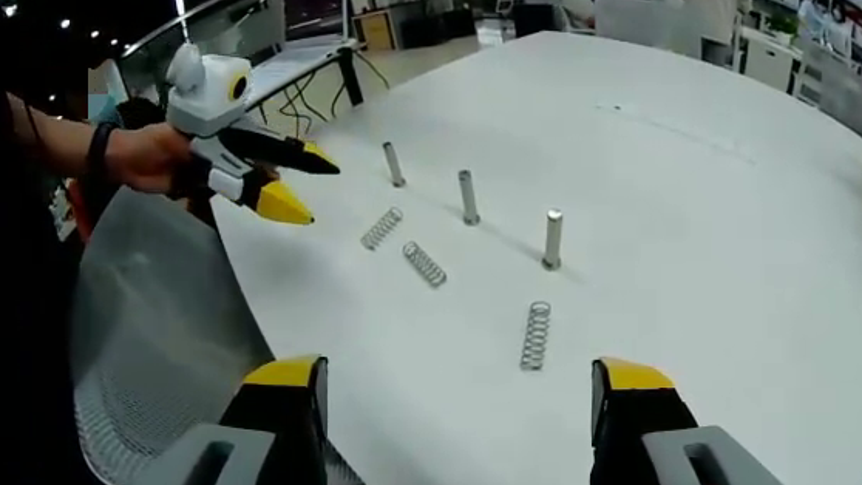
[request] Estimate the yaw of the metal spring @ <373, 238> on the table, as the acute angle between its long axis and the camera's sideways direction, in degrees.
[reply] 52°
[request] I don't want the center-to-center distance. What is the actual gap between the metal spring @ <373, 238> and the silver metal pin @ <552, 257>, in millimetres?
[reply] 162 mm
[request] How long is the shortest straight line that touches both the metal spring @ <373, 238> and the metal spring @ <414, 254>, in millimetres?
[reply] 34 mm
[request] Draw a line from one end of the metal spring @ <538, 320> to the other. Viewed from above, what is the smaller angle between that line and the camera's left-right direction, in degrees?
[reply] 71°
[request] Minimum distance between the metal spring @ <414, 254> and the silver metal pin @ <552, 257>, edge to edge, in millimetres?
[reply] 86 mm
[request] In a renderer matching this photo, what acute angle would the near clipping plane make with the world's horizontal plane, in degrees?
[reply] 46°
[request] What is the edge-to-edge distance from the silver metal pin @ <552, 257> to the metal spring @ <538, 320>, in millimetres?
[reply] 36 mm
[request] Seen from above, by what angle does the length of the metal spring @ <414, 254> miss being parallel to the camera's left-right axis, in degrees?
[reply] 57°
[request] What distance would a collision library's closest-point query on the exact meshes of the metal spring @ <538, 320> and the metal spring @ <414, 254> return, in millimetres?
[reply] 78 mm
